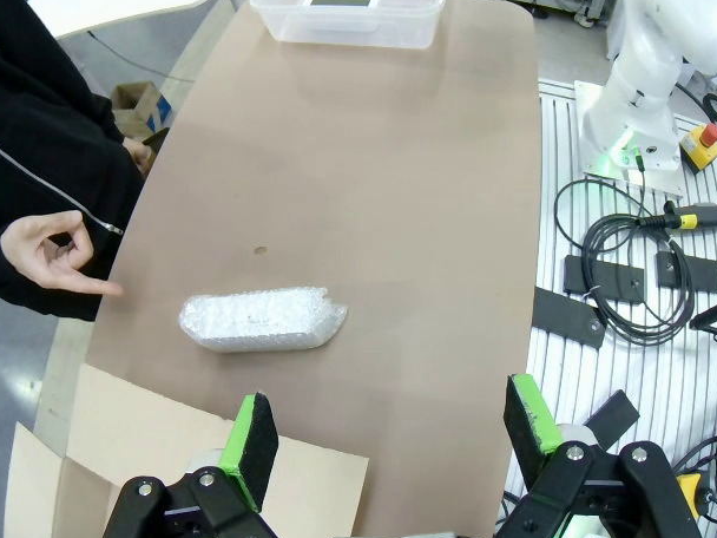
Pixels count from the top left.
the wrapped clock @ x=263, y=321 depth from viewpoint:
44 centimeters.
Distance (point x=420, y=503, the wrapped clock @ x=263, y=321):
27 centimeters.
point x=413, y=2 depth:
71 centimeters.
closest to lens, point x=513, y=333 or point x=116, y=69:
Point x=513, y=333.
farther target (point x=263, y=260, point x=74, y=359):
Point x=74, y=359.
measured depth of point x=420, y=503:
43 centimeters.
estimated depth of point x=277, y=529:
34 centimeters.
